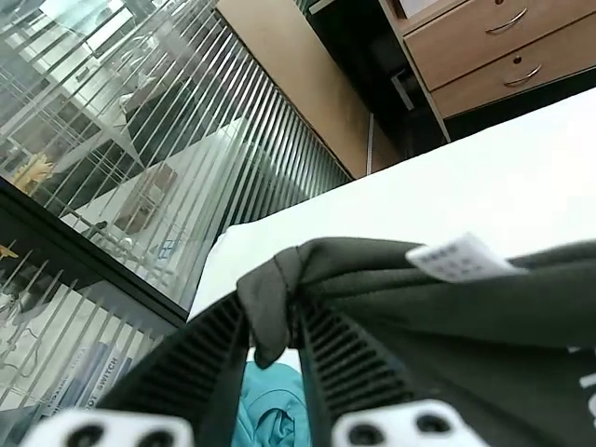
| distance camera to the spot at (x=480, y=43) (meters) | 1.23 |
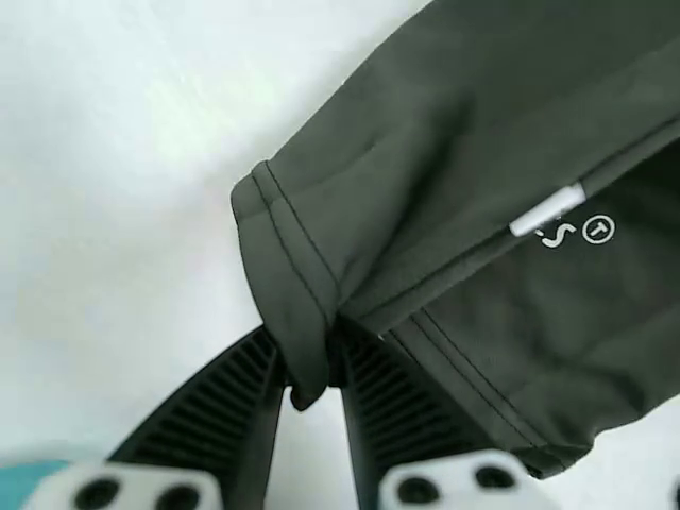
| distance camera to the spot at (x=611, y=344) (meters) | 0.20 |
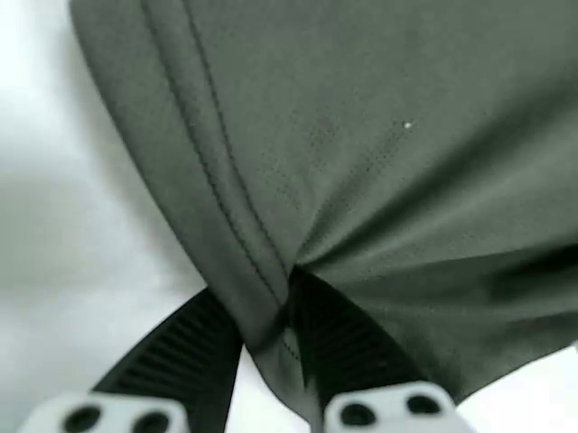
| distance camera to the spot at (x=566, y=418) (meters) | 0.20 |
